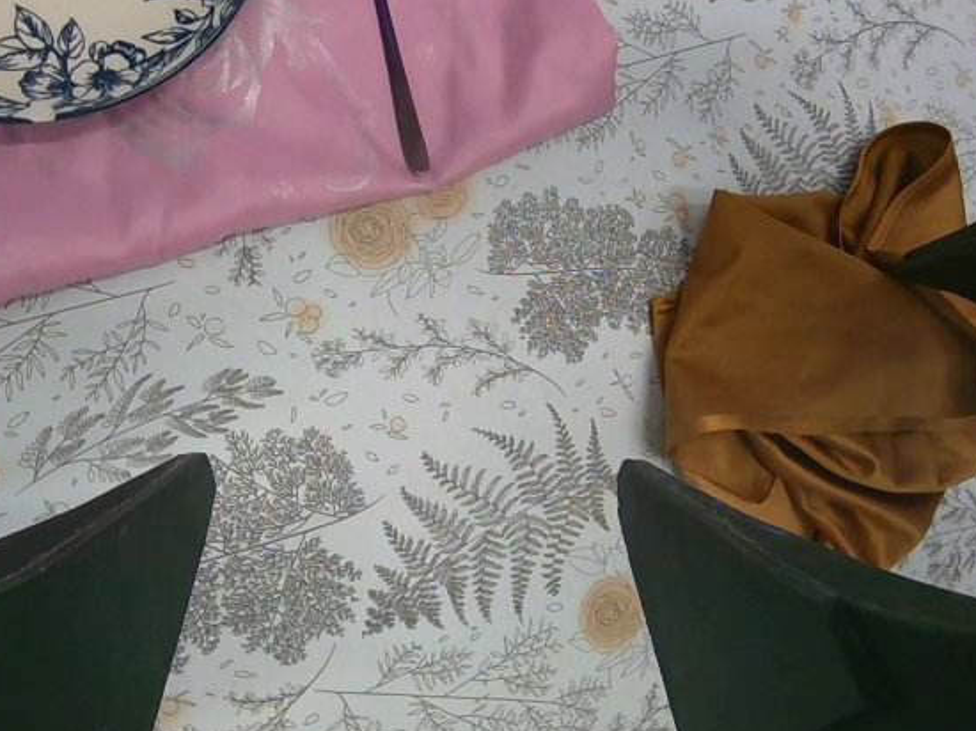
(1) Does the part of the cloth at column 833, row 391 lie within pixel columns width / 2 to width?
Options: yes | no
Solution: yes
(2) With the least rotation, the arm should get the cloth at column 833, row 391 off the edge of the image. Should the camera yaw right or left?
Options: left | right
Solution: left
